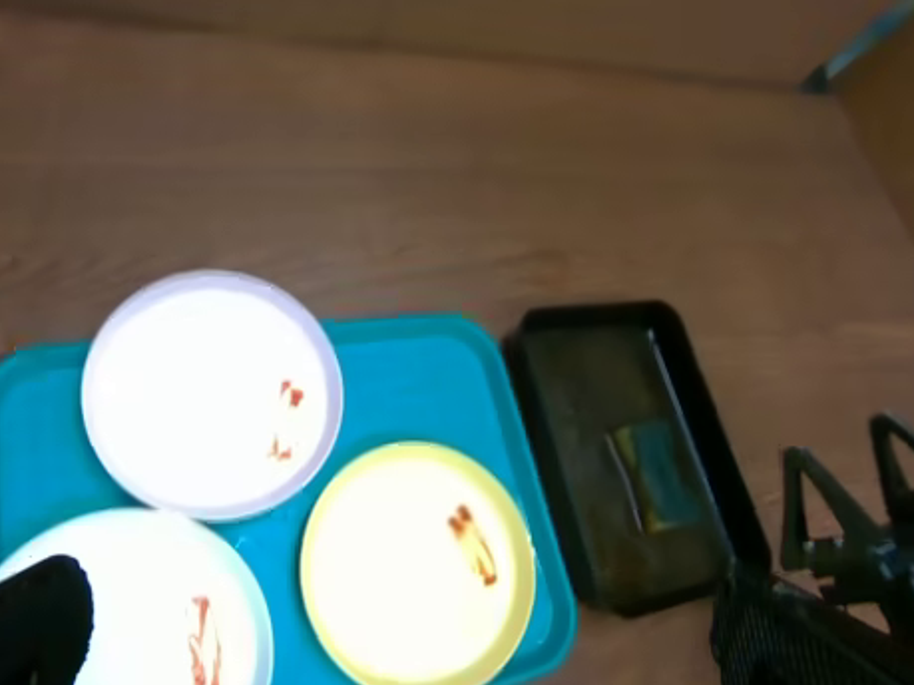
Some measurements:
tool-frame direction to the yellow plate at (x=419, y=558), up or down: down
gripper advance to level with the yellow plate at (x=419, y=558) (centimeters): 31.2
